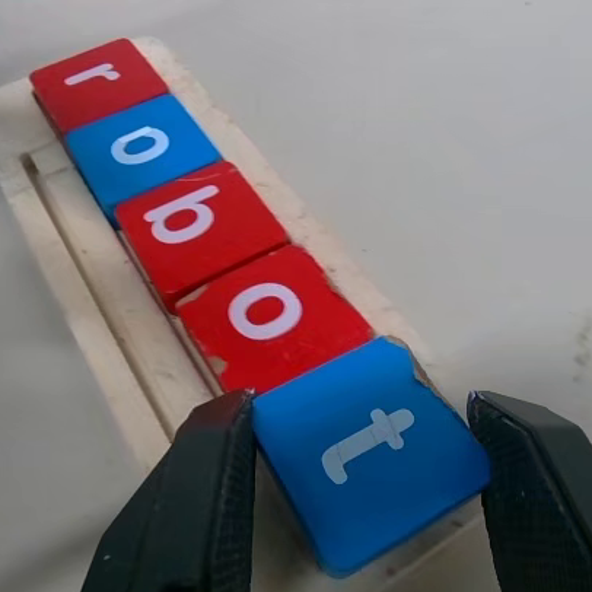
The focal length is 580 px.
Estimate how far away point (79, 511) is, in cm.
10.8
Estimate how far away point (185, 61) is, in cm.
18.0
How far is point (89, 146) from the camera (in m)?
0.147
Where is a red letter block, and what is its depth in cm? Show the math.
Position in the image: (267, 321)
Opposite edges: (202, 354), (333, 289)
Size in pixels = √((333 - 202)² + (354 - 289)²) = 146 px
Physical size ≈ 3.0 cm
Depth = focal length · physical size / size in pixels = 580 · 3.0 / 146 = 11.9 cm
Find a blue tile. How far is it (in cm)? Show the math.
Position in the image: (371, 458)
Opposite edges: (328, 363), (415, 533)
Size in pixels = √((415 - 328)² + (533 - 363)²) = 191 px
Physical size ≈ 3.4 cm
Depth = focal length · physical size / size in pixels = 580 · 3.4 / 191 = 10.3 cm
